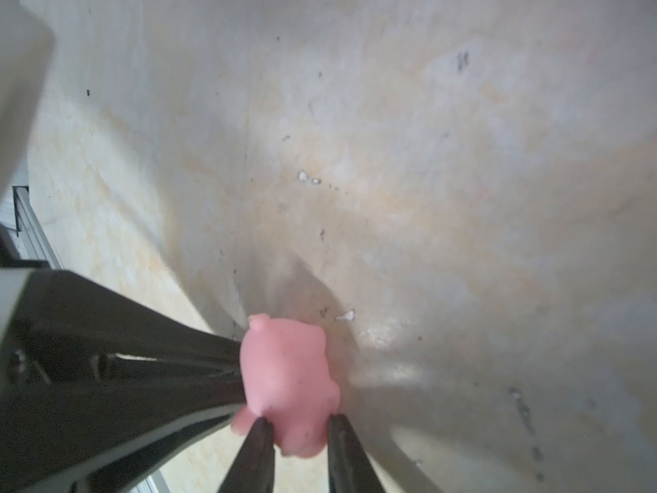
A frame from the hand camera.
The camera sees point column 506, row 298 at a depth of seven centimetres.
From where the picture was taken, point column 331, row 136 is about nine centimetres away.
Point column 422, row 286 lies at roughly eight centimetres from the camera.
The camera's distance to point column 518, row 477 comes out to seven centimetres.
The actual distance between point column 410, row 20 and point column 331, row 136 is close to three centimetres.
Between point column 518, row 477 and point column 422, row 286, the distance is five centimetres.
The distance of point column 57, row 319 from point column 381, row 141 is about ten centimetres.
